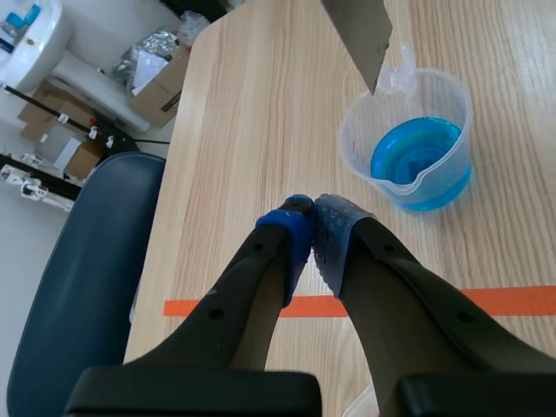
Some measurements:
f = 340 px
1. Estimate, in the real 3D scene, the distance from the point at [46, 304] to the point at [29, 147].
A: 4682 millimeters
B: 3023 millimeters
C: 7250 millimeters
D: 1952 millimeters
D
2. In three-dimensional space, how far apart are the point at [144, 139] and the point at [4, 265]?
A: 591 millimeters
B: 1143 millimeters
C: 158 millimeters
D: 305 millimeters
B
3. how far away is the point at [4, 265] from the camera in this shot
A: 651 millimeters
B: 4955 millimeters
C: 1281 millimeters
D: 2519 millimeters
C
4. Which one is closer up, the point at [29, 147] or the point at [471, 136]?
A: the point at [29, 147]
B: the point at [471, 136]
B
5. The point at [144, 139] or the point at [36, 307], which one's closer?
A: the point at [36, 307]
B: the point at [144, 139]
A
